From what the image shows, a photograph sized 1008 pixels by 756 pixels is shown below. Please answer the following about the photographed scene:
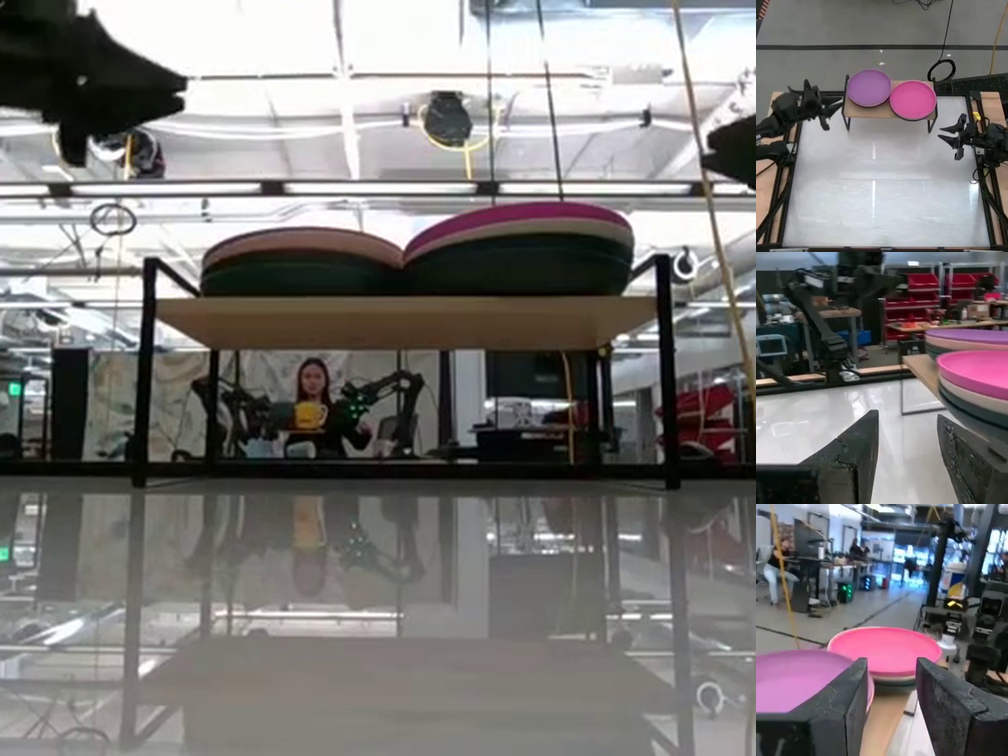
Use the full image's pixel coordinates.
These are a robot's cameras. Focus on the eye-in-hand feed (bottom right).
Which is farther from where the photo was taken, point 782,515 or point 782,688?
point 782,515

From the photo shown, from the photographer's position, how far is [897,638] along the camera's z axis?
46.7cm

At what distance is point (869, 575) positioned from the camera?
5.666 m

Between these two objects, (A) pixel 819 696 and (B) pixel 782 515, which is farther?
(B) pixel 782 515

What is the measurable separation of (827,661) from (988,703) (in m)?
0.297

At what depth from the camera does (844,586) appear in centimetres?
474.5

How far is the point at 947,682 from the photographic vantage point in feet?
0.257

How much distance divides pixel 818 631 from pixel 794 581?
1.293m

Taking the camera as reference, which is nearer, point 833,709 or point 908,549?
point 833,709

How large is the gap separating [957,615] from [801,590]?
372.6cm

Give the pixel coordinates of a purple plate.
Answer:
(765,686)

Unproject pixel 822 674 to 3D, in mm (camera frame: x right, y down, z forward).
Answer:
(-89, 66, 330)

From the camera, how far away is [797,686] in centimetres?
31.4

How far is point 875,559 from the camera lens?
18.379ft

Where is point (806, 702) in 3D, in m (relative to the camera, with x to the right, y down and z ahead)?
(-0.022, 0.022, 0.066)

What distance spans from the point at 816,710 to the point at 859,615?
4.133m

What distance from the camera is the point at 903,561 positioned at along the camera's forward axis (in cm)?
561.8

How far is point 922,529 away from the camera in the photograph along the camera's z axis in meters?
5.583
